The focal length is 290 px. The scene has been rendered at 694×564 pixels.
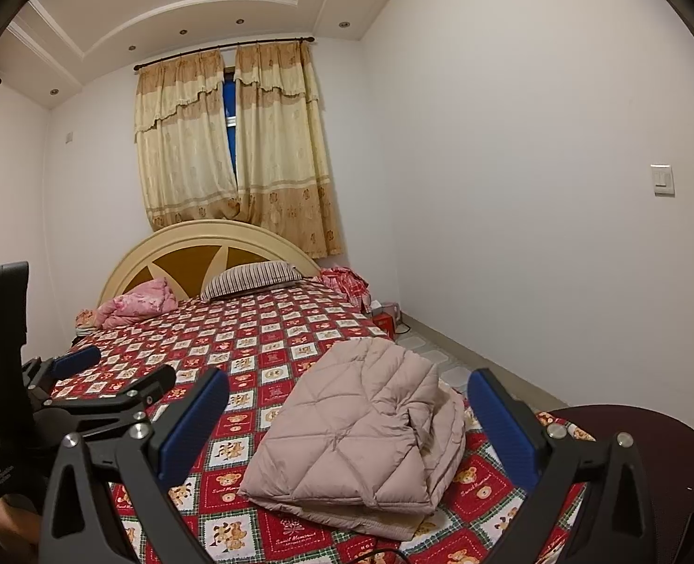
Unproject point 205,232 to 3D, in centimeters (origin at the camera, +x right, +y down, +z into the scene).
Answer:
(-95.8, -33.8, 175.3)

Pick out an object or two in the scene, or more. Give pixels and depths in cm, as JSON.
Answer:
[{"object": "jacket", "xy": [360, 442], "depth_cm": 31.4}]

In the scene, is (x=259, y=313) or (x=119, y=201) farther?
(x=119, y=201)

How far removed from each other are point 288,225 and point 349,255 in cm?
50.0

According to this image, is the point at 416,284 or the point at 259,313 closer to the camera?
the point at 259,313

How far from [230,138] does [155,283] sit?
112.8cm

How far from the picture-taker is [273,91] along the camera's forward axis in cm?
170.9

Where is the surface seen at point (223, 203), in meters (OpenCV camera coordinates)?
(-0.847, -0.544, 1.783)

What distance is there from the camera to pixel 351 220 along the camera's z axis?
81.72 inches

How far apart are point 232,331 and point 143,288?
1033 millimetres

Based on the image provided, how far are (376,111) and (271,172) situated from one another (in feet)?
3.037

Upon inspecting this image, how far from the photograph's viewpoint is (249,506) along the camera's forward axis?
293 mm

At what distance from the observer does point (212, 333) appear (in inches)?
41.21

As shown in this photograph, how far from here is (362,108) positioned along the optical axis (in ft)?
6.397

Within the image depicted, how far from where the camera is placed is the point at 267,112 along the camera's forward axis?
5.752ft

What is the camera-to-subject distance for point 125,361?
2.640 ft

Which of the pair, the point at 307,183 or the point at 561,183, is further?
the point at 307,183

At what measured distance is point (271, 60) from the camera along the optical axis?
5.356 feet
